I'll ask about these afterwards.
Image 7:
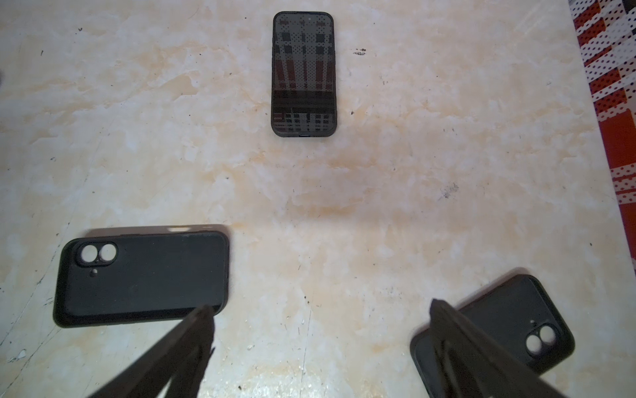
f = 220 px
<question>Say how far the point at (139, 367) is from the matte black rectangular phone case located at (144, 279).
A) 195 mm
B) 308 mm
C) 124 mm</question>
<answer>A</answer>
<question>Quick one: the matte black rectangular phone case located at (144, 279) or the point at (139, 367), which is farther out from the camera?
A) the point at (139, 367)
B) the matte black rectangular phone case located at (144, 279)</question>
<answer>B</answer>
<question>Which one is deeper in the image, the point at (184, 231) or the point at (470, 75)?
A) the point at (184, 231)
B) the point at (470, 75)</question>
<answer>B</answer>
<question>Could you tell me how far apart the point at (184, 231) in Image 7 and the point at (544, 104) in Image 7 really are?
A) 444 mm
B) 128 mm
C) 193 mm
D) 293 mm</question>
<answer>A</answer>
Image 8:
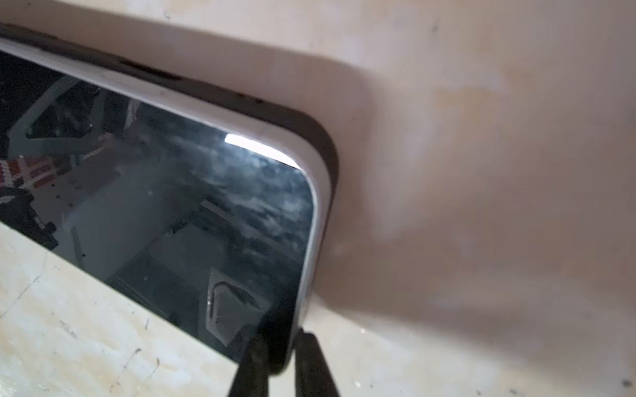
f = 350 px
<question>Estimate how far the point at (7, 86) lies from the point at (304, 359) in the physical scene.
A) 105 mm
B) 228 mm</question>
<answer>A</answer>
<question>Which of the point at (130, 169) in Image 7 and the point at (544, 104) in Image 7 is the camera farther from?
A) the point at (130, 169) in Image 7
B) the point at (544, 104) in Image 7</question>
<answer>B</answer>
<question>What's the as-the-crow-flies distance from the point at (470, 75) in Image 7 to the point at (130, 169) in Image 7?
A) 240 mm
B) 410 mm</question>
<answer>B</answer>
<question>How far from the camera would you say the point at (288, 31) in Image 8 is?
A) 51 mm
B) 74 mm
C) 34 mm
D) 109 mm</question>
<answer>B</answer>
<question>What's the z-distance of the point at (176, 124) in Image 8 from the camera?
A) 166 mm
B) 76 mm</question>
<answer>B</answer>
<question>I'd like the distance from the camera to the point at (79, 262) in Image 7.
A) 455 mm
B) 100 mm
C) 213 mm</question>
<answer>C</answer>
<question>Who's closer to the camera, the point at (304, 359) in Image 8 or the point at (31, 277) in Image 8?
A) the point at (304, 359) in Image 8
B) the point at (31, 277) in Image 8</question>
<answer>A</answer>
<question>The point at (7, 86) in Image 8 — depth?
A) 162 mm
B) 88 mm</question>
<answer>B</answer>
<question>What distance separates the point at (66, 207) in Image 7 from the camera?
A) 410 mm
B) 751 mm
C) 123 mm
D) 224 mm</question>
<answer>D</answer>
